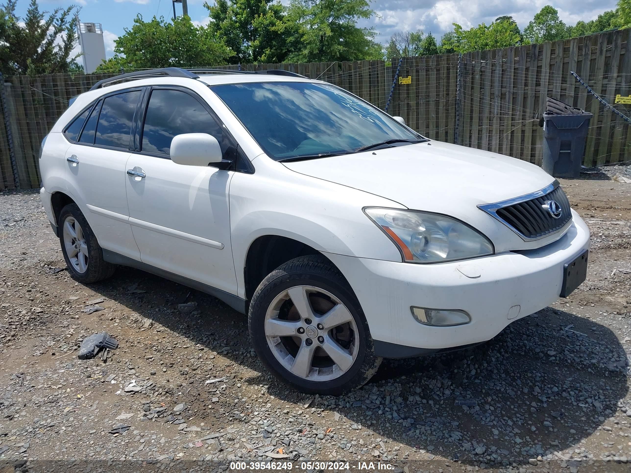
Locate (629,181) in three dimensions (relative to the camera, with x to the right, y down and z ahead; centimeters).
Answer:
(497, -87, 812)

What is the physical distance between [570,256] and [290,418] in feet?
5.77

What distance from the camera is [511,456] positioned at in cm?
245

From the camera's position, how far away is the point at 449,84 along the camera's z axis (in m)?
10.3

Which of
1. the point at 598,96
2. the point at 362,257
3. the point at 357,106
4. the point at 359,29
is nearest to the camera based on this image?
the point at 362,257

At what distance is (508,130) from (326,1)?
56.5 ft

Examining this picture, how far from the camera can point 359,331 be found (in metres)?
2.67

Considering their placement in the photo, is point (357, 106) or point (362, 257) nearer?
point (362, 257)

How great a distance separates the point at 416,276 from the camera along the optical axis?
2414 millimetres

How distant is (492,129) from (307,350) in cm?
858

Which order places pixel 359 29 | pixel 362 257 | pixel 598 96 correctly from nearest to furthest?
pixel 362 257
pixel 598 96
pixel 359 29

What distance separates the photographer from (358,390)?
2.98 meters

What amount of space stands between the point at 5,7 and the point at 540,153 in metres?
12.1

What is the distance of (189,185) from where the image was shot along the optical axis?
3.37 m

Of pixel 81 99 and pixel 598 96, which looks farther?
pixel 598 96

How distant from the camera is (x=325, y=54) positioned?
2475cm

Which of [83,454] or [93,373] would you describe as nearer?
[83,454]

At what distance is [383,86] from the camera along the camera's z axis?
10.7 metres

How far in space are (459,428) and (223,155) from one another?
210cm

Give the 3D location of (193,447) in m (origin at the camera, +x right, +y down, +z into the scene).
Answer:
(-0.62, 1.08, 2.62)

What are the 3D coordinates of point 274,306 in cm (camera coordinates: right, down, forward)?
(-24, 41, 296)

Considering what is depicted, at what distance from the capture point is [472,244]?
2531mm

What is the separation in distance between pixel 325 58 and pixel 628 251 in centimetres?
2144
